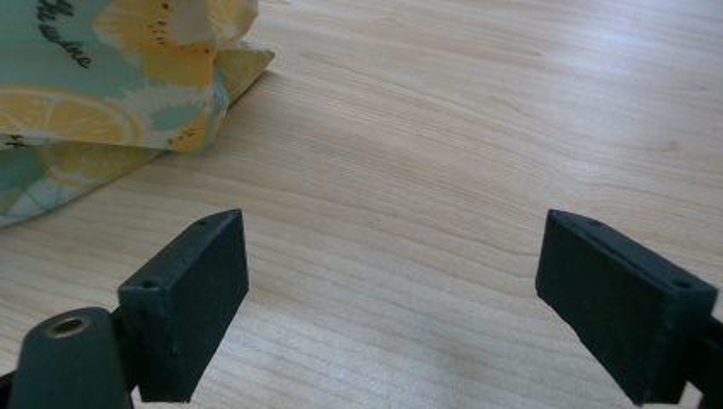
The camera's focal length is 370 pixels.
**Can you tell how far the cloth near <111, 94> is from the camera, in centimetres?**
about 13.4 cm

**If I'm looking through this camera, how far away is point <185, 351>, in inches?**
about 2.7 in

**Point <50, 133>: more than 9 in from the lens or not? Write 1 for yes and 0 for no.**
0

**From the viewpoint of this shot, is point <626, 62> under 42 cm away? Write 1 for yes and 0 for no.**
1

